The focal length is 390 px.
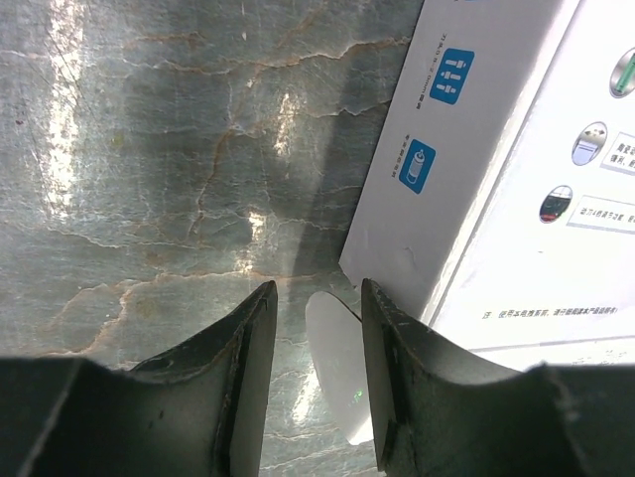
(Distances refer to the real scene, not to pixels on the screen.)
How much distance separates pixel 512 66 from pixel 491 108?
0.038ft

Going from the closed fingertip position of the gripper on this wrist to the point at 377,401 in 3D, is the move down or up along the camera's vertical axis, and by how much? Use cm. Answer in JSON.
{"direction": "down", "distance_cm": 2.5}

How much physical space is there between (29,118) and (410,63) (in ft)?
0.413

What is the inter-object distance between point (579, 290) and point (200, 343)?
0.152 metres

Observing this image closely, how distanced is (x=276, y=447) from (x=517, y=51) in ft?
0.789

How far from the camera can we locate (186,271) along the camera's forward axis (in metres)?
0.158

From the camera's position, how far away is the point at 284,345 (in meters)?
0.198

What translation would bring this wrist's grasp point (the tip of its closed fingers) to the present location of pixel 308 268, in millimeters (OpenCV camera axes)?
(-5, -5, 30)

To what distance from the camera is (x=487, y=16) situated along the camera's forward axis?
0.108 m

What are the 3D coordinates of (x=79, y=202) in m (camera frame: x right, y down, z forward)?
(-0.083, -0.013, 0.131)

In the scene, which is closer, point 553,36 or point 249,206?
point 553,36

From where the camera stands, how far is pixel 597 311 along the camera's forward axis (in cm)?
17.4

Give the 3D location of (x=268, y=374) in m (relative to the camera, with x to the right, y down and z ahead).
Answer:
(-0.017, 0.041, 0.118)

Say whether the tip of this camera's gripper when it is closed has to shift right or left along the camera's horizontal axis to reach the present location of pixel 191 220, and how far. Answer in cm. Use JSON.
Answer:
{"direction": "left", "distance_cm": 4.8}

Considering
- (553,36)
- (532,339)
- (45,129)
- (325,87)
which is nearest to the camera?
(553,36)

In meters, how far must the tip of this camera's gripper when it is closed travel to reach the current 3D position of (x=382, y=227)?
0.035

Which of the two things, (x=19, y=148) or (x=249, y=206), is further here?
(x=249, y=206)

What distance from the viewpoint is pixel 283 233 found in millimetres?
165

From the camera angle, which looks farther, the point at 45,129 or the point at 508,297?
the point at 508,297

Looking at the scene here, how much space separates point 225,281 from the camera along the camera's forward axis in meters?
0.167

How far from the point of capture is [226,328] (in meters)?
0.098

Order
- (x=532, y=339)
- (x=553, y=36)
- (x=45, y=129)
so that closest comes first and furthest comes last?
(x=553, y=36) < (x=45, y=129) < (x=532, y=339)

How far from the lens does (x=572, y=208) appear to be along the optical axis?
0.130m

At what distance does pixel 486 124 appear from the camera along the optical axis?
11.0cm

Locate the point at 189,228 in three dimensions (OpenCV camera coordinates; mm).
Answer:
(-52, -5, 149)

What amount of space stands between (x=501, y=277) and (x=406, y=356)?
2.97 inches
